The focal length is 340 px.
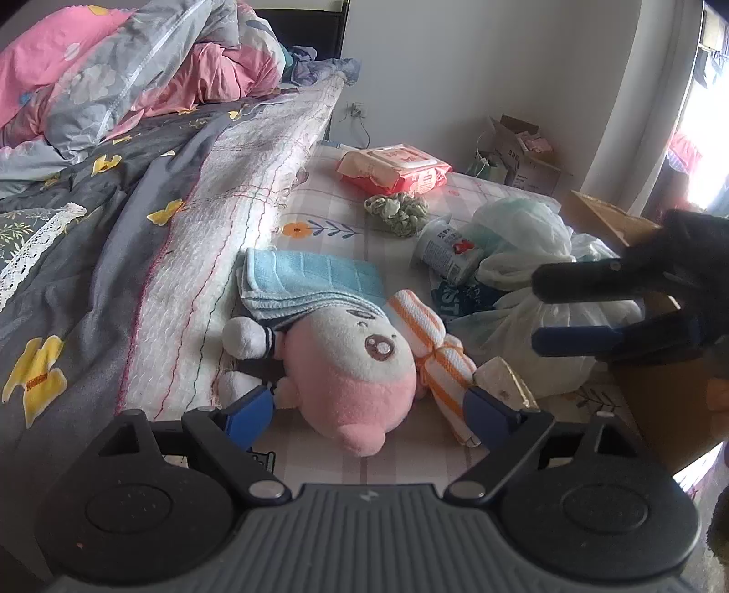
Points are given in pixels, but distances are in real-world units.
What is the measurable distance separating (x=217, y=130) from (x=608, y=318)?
69.4cm

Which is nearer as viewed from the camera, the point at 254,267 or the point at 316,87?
the point at 254,267

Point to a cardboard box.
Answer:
(661, 402)

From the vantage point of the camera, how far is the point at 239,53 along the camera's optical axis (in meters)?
0.735

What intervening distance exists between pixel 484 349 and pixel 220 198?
293 mm

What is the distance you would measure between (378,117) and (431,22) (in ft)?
2.199

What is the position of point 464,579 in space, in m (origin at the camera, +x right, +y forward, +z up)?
(0.015, 0.038, -0.041)

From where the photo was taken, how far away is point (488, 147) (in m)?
1.788

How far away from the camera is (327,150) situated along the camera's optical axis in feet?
1.968

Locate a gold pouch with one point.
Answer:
(506, 383)

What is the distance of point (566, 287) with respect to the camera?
0.391 ft

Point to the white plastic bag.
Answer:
(538, 256)

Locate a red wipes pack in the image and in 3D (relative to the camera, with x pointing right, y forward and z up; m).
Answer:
(394, 167), at (0.041, 0.471, 0.213)

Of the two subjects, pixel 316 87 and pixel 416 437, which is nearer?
pixel 416 437

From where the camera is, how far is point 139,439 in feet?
0.226

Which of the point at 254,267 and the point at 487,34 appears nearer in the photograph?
the point at 254,267

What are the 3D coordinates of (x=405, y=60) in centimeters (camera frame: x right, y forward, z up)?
(21.1, 148.7, 137.4)

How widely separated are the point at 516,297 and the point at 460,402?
0.118 meters

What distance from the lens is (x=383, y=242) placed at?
1.339 feet

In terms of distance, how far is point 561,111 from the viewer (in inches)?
57.49

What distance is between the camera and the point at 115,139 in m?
0.564

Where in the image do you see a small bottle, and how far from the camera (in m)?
(444, 249), 0.343 m

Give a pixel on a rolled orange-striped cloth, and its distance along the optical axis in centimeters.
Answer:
(433, 347), 25.1 centimeters
